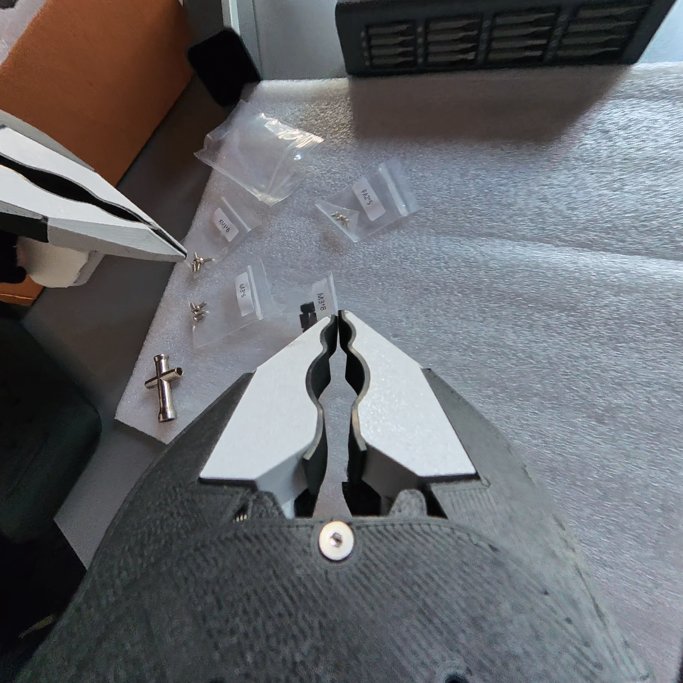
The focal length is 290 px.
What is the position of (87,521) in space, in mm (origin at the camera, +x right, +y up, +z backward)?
(-176, -125, -199)

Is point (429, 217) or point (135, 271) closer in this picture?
point (429, 217)

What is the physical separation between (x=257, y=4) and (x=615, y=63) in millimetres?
289

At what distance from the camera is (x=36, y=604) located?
0.368 meters

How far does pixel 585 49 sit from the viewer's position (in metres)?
0.153

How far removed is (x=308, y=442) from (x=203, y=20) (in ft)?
0.981

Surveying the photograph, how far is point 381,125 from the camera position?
0.625 ft

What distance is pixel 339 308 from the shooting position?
17.4cm

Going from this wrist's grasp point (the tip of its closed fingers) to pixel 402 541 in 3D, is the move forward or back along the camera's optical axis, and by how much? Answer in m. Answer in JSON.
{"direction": "back", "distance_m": 0.103}

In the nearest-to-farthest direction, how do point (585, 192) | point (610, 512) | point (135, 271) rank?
point (610, 512) → point (585, 192) → point (135, 271)

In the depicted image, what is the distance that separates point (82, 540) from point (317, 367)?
0.762ft

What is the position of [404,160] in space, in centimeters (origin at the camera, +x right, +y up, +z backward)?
(4.0, 11.4, -18.1)

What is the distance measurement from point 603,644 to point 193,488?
74 millimetres

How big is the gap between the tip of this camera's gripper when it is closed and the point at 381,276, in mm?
40

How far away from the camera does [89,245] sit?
0.156 metres

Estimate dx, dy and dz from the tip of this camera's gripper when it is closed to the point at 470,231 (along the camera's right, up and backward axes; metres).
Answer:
(0.074, 0.048, -0.008)

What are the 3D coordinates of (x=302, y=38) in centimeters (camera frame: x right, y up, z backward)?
(-3.2, 24.5, -23.2)

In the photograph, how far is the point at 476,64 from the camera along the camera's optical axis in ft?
0.577

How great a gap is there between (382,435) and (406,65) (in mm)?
239

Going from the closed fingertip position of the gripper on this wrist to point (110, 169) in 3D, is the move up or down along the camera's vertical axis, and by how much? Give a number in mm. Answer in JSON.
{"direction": "up", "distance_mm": 138}

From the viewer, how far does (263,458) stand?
2.69 inches

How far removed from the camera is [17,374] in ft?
0.728

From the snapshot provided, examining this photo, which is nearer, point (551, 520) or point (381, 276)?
point (551, 520)

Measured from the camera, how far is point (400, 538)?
0.165ft

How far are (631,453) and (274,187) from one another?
0.796ft

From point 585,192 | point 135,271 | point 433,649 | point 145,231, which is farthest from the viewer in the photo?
point 135,271

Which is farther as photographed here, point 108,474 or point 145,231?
point 108,474
